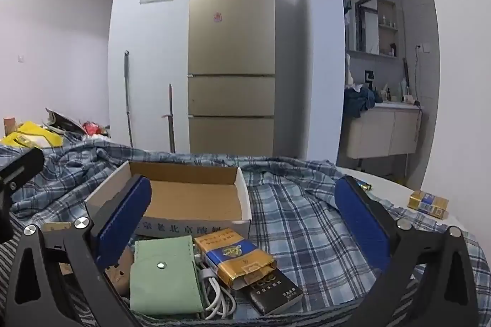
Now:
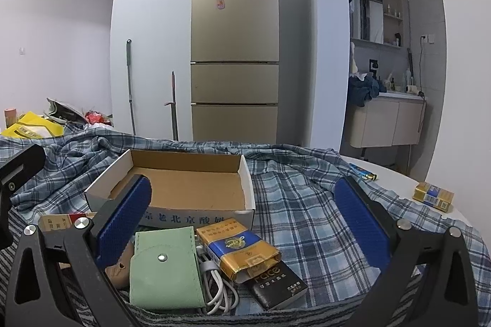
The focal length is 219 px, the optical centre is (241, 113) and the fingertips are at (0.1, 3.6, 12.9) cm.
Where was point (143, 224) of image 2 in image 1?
[142, 234]
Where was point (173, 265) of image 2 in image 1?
[172, 272]
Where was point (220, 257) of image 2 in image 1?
[217, 265]
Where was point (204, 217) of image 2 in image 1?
[202, 227]
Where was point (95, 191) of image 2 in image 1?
[94, 201]
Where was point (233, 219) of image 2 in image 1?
[230, 229]
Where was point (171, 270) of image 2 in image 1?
[169, 277]
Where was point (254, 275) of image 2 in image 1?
[250, 282]
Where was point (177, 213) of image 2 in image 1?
[176, 223]
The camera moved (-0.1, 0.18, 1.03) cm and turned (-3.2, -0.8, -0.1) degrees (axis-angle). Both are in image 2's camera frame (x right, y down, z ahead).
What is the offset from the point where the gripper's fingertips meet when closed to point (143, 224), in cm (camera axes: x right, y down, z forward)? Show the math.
Same point in image 1: (142, 234)
Lens distortion: too large to triangulate
Depth ≈ 24.7 cm
Right of the camera ≈ -13.2 cm
Down from the camera ≈ 15.1 cm
Offset = (right, down, depth) - fingertips = (-13.2, 15.1, 24.7) - (0.1, 3.6, 12.9) = (-13.3, 11.5, 11.8) cm
Would closing now pinch that exact spot? no
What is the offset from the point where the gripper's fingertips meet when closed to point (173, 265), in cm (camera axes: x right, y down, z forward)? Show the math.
Same point in image 1: (172, 272)
Lens distortion: too large to triangulate
Depth ≈ 16.5 cm
Right of the camera ≈ -6.4 cm
Down from the camera ≈ 14.5 cm
Offset = (right, down, depth) - fingertips = (-6.4, 14.5, 16.5) - (0.1, 3.6, 12.9) = (-6.5, 10.9, 3.6) cm
Would closing now pinch that exact spot? no
